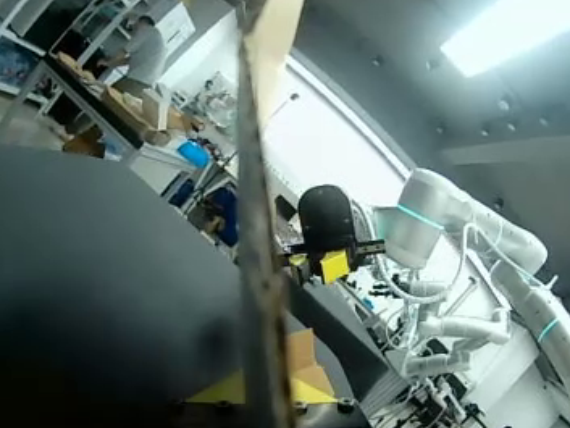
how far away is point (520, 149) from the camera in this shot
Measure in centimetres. 270.2 centimetres
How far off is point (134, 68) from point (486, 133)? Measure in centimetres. 367.2 centimetres
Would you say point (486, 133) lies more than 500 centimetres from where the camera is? no
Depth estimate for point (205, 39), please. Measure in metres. 4.148 metres
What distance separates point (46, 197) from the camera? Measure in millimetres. 317 millimetres
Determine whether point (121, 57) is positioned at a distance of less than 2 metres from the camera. no
